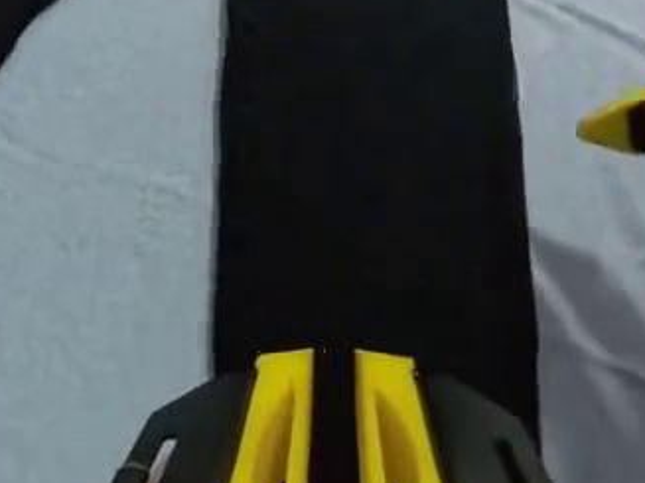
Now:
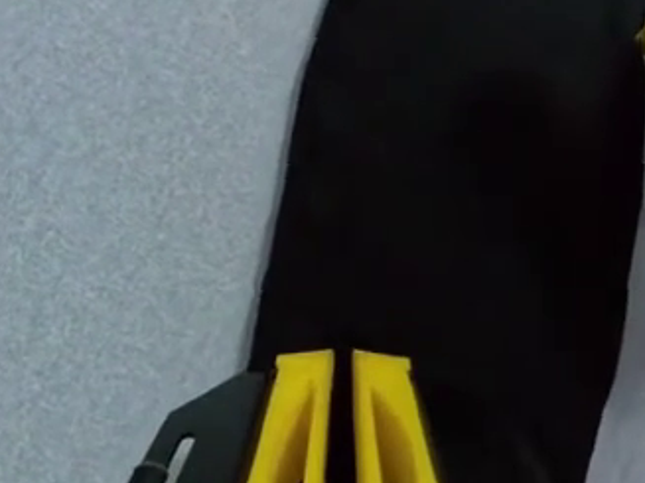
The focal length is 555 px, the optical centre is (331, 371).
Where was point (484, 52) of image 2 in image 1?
[367, 246]
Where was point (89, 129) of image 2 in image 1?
[53, 433]
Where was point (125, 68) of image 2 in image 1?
[65, 368]
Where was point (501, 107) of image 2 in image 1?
[393, 298]
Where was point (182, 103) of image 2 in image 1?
[121, 390]
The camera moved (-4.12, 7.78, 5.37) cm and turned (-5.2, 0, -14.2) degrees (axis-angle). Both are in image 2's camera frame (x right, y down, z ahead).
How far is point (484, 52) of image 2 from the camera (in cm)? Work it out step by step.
Match in image 1: (367, 246)
Lens distortion: too large to triangulate
Depth by eye ≈ 27.1 cm
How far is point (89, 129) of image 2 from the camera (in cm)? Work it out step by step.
Match in image 1: (53, 433)
Lens distortion: too large to triangulate
Depth by eye ≈ 21.9 cm
